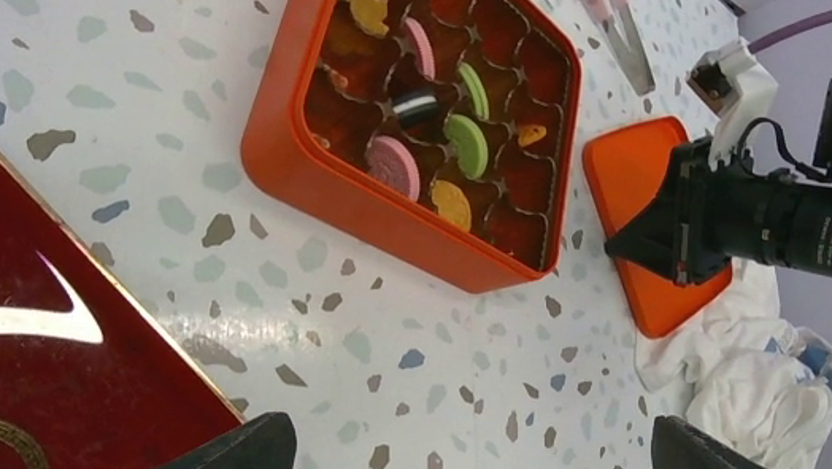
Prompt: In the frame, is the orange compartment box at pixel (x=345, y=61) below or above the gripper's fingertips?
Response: In the frame, the orange compartment box at pixel (x=345, y=61) is above the gripper's fingertips.

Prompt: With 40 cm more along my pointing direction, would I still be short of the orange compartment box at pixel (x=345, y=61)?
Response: no

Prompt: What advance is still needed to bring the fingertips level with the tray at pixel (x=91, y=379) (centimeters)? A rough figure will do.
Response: 7 cm more.

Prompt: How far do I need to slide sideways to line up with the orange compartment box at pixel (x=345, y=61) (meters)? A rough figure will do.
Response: 0.07 m to the left, roughly.

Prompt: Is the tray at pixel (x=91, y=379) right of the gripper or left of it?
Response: left

